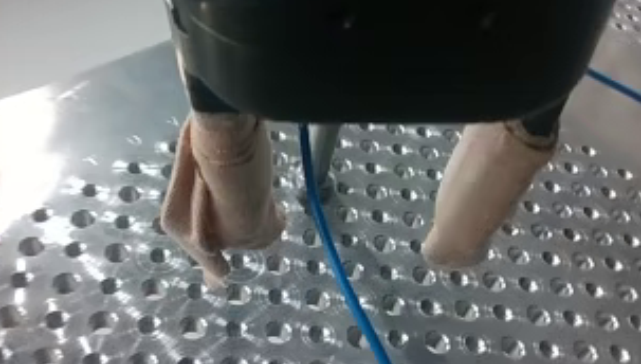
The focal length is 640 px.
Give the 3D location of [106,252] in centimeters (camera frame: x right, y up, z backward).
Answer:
(-7.6, -2.5, -22.9)

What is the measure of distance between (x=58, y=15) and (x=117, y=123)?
0.276 feet

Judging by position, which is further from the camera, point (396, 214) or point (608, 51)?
point (608, 51)

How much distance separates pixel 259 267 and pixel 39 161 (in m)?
0.096

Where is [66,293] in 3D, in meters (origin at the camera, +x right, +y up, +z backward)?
(-0.085, -0.037, -0.215)

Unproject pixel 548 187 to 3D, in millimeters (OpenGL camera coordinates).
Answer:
(107, -2, -300)

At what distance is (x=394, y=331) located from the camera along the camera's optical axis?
22.8 cm

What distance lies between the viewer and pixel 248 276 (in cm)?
23.3

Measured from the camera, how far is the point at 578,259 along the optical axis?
271mm

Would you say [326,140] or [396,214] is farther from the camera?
[396,214]

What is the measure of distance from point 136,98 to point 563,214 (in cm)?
19.9

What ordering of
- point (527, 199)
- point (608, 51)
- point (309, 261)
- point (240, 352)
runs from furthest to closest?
1. point (608, 51)
2. point (527, 199)
3. point (309, 261)
4. point (240, 352)

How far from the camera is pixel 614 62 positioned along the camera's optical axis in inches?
15.28

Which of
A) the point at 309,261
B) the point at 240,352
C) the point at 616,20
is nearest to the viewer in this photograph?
the point at 240,352

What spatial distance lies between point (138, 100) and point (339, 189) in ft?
0.322

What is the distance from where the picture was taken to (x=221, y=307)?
0.729 feet

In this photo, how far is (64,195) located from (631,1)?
399 millimetres

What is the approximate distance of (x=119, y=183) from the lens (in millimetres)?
252

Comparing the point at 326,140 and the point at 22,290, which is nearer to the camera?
the point at 22,290

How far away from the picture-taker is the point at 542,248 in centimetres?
26.9

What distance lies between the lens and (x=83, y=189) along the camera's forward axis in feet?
0.807

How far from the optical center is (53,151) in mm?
256

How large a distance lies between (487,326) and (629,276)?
0.075 m
